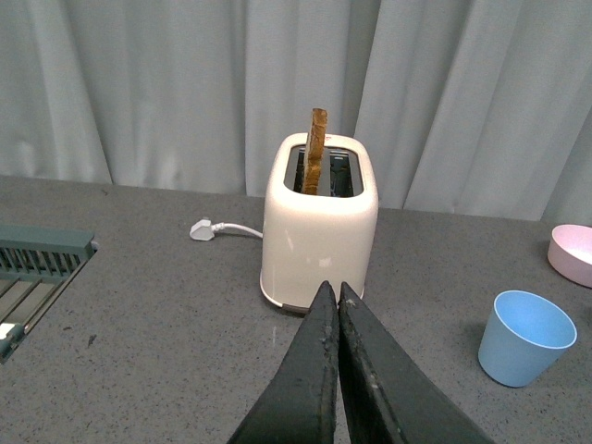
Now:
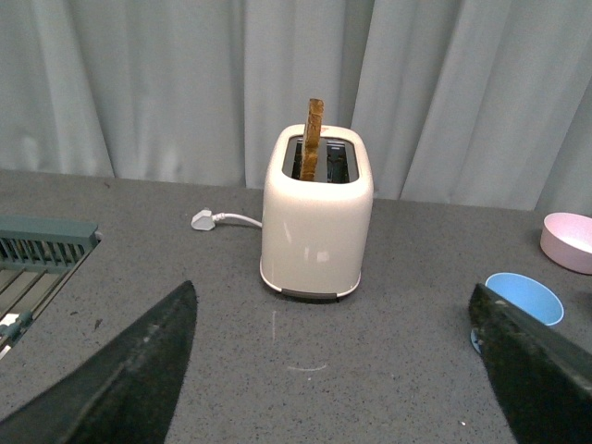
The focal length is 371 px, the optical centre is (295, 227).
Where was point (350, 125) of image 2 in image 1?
[353, 133]
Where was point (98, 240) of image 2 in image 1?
[94, 249]
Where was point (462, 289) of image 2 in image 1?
[468, 304]
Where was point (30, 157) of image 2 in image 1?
[27, 163]
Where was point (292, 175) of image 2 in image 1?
[294, 187]
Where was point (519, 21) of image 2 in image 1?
[528, 29]
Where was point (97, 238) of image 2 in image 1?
[93, 248]
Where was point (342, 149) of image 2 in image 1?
[346, 159]
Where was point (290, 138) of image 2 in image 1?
[292, 147]
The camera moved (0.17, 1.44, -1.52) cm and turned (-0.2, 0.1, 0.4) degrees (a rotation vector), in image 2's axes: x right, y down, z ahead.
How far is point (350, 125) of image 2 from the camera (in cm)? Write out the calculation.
Match in image 1: (353, 133)
Lens distortion: small
With the camera's turn undone = (353, 133) rotated by (0.2, -0.1, -0.4) degrees = (352, 131)
Disparity in y = 131 - 125 = 6 px, too small to triangulate
Estimated depth ≈ 66.6 cm
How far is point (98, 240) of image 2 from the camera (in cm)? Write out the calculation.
Match in image 1: (94, 249)
Lens distortion: small
With the camera's turn undone = (94, 249) rotated by (0.2, -0.1, -0.4) degrees = (93, 249)
Disparity in y = 249 - 240 = 9 px, too small to triangulate
Estimated depth ≈ 59.7 cm
